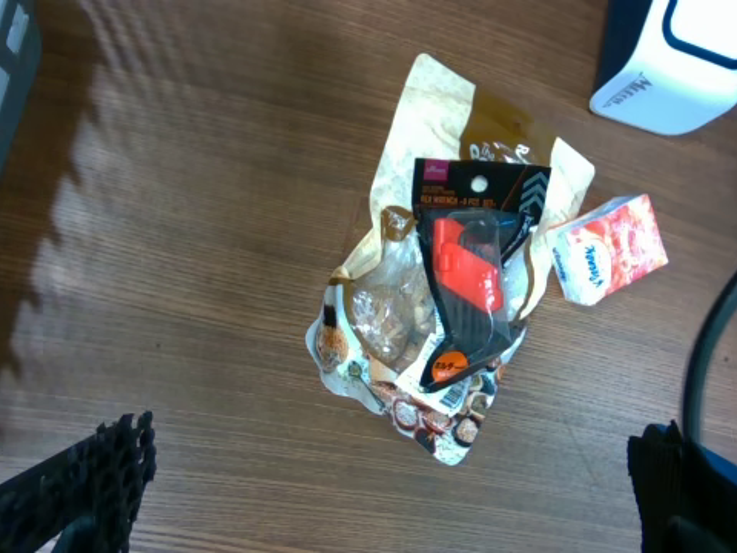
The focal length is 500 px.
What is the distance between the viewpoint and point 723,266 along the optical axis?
0.378m

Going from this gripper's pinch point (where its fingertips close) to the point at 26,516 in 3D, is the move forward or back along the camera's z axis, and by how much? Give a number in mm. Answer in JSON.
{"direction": "back", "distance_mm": 27}

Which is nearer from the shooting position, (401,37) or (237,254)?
(237,254)

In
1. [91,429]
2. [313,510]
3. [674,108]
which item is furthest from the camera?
[674,108]

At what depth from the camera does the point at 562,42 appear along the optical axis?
0.356 meters

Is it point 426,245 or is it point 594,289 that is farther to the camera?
point 594,289

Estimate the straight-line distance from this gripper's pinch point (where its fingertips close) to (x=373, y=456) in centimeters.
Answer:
23.7

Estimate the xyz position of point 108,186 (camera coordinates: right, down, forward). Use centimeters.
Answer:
(-15.1, -5.2, 29.3)

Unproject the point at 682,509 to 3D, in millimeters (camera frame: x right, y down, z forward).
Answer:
(51, 38, 78)

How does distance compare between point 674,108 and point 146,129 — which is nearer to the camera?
point 146,129

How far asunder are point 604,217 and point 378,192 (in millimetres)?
150

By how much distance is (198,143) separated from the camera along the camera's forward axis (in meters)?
0.304

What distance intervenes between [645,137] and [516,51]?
0.119 m

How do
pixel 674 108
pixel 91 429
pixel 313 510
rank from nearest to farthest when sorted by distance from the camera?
1. pixel 91 429
2. pixel 313 510
3. pixel 674 108

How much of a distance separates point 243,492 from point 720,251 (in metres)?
0.390

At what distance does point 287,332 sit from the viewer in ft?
1.017

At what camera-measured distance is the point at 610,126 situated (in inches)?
14.23

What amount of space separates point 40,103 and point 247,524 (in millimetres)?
273

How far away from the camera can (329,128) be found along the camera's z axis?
1.051 feet

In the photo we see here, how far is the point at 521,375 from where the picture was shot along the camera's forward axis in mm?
340

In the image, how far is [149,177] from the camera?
29.8 centimetres

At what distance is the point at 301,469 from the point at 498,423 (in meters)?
0.134

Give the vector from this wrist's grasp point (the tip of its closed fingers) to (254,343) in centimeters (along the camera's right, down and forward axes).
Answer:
(-7.2, 0.7, 21.1)

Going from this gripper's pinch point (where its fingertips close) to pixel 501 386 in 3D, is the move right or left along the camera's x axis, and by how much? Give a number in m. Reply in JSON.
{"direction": "right", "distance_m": 0.088}

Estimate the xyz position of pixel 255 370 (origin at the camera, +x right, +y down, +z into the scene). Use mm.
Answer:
(-68, 57, 305)

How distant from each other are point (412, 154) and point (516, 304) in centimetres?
12.1

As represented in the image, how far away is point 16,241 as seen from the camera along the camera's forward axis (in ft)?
0.929
